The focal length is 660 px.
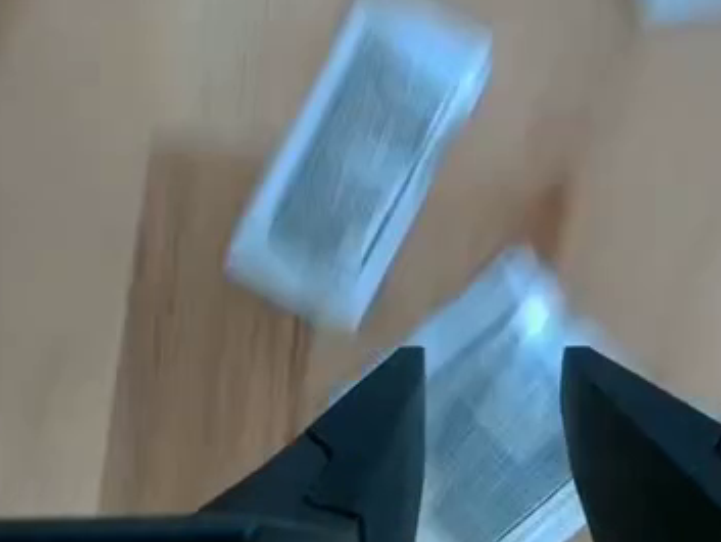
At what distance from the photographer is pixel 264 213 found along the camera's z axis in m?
0.137

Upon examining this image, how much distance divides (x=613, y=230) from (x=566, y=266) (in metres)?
0.012

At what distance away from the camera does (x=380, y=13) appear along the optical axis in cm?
13.2

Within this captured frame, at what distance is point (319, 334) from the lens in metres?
0.137

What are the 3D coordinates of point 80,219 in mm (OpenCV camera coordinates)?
(-58, -11, 145)

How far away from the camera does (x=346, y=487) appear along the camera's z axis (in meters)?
0.063

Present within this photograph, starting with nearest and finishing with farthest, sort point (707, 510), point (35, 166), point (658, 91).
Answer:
1. point (707, 510)
2. point (658, 91)
3. point (35, 166)

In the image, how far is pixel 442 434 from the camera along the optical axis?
0.423 feet

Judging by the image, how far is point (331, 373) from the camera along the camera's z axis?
13.6 centimetres

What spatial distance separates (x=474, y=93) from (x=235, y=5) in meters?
0.052

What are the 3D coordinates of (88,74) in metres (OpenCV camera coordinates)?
(-0.056, -0.041, 0.144)

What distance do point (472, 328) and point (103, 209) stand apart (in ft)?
0.264

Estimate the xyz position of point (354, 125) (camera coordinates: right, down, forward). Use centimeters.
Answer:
(-0.1, -2.9, 13.3)

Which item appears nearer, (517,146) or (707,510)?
(707,510)

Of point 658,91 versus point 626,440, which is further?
point 658,91

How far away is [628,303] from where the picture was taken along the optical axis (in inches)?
4.92

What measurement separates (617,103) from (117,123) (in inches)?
4.01

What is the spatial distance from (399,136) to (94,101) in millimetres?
64

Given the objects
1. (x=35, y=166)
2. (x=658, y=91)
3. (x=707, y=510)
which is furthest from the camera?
(x=35, y=166)

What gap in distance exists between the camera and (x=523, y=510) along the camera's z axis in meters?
0.128

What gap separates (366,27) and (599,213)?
0.059 m

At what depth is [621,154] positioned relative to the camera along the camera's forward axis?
4.89 inches

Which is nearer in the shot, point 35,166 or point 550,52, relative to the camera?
point 550,52
